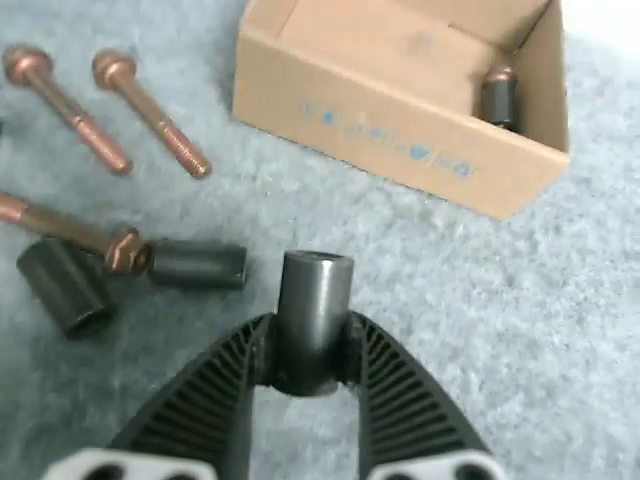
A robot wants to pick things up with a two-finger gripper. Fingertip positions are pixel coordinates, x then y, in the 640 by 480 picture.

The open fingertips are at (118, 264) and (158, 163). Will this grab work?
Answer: No

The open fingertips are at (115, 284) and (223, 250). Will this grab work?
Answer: No

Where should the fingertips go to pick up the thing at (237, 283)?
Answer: [[193, 317], [207, 227]]

